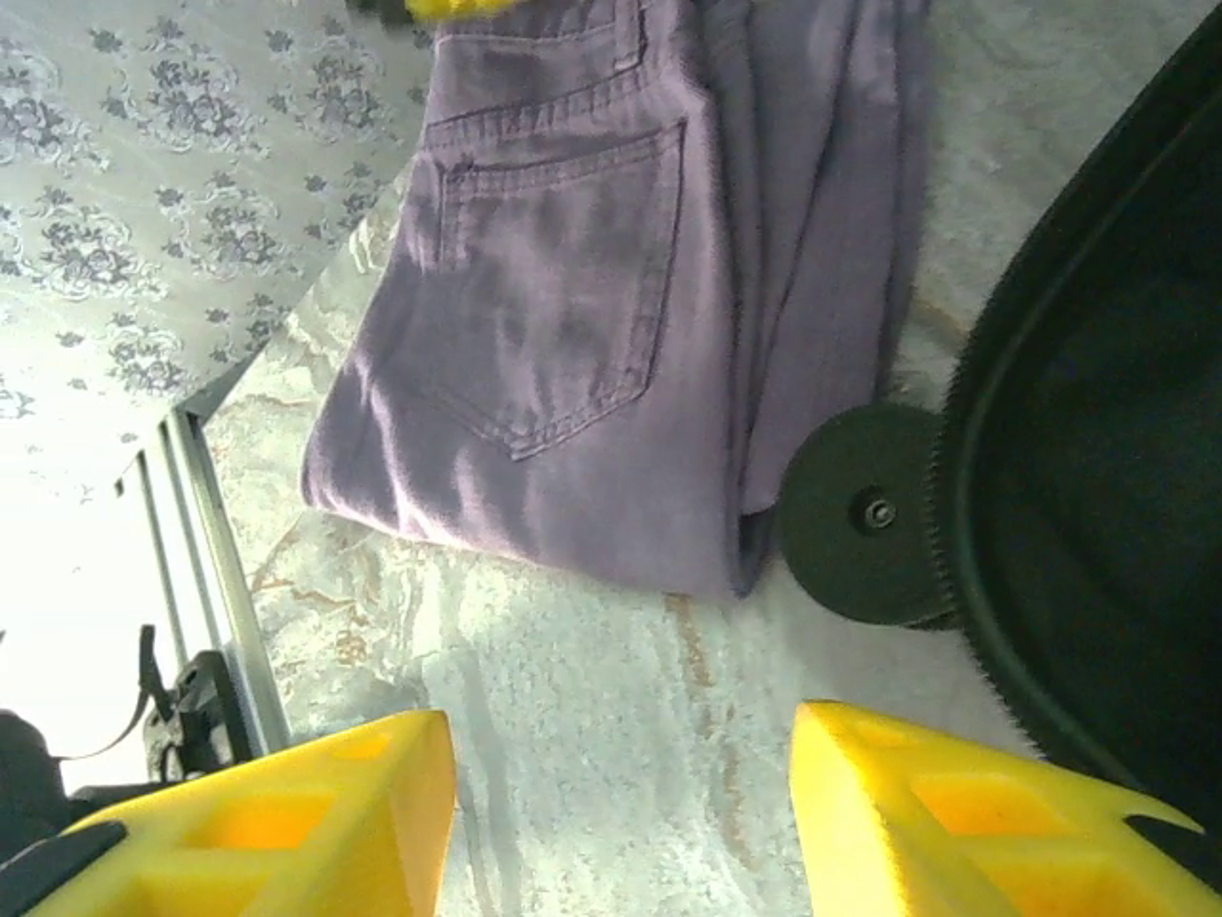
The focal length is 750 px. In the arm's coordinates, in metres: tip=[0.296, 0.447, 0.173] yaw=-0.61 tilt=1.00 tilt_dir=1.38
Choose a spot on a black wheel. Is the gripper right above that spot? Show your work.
Black wheel: pixel (875, 512)
Spot straight below the gripper: (909, 772)
Error right in the picture ≈ 0.012 m, after correcting for the viewing angle (in raw pixels, the point is left of the landing spot)
Error up in the picture ≈ 0.061 m
Picture right, in the arm's axes = (cos(yaw), sin(yaw)) = (cos(-0.61), sin(-0.61)) = (0.820, -0.573)
Picture up, in the arm's axes = (-sin(yaw), cos(yaw)) = (0.573, 0.820)
Move = error right × picture right + error up × picture up = 0.012 × (0.820, -0.573) + 0.061 × (0.573, 0.820) = (0.045, 0.043) m
Target = tip + move = (0.296, 0.447) + (0.045, 0.043) = (0.341, 0.490) m
Length of the move = √(0.045² + 0.043²) = 0.062 m
Lined up (within 0.02 m)? 0.062 ≥ 0.02, so no
